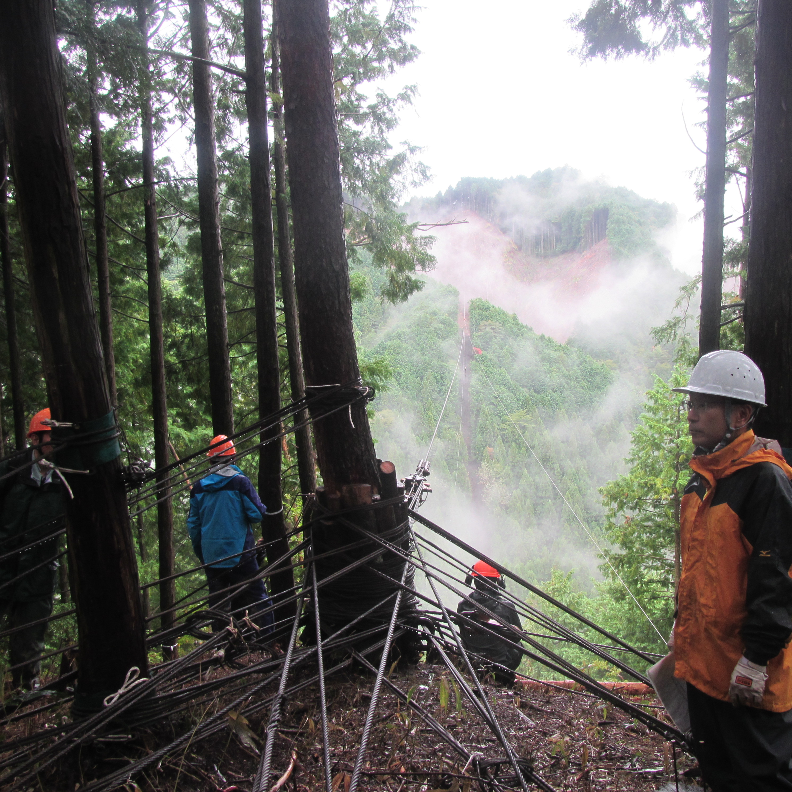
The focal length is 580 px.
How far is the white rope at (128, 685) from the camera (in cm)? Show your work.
Endpoints: (103, 705), (145, 677)
Real size ≈ 21.9 cm
Apparent size = √((145 − 103)² + (705 − 677)²) = 50 px
Depth = focal length × real size ÷ apparent size = 580 × 21.9 ÷ 50 = 254.0 cm
